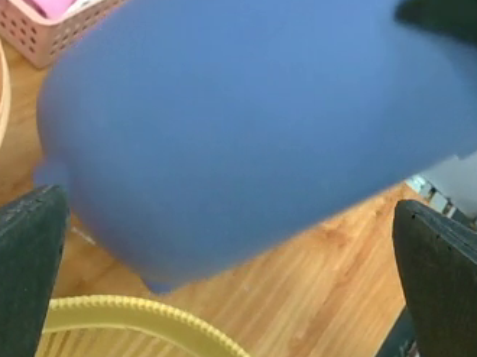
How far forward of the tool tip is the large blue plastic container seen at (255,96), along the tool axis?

Roughly 13.4 cm ahead of the tips.

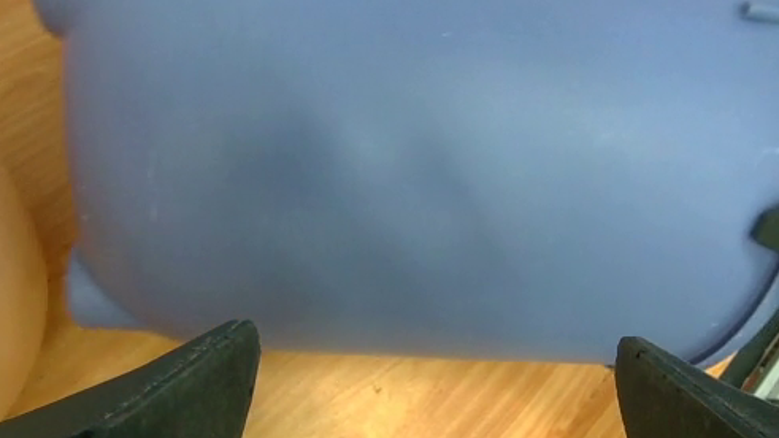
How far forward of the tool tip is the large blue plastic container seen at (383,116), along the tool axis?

Roughly 8.0 cm ahead of the tips.

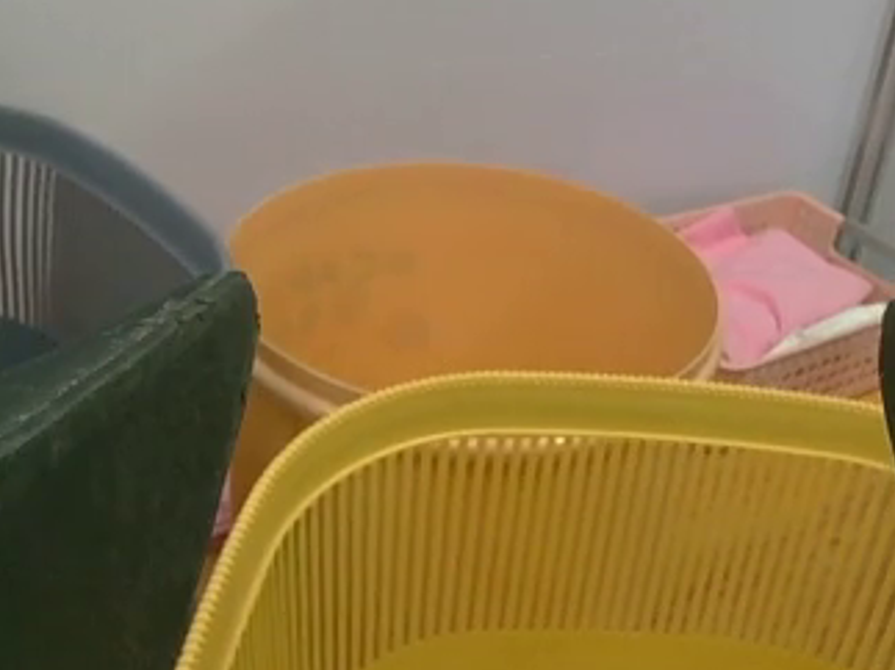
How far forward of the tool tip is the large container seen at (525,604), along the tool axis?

Roughly 4.0 cm ahead of the tips.

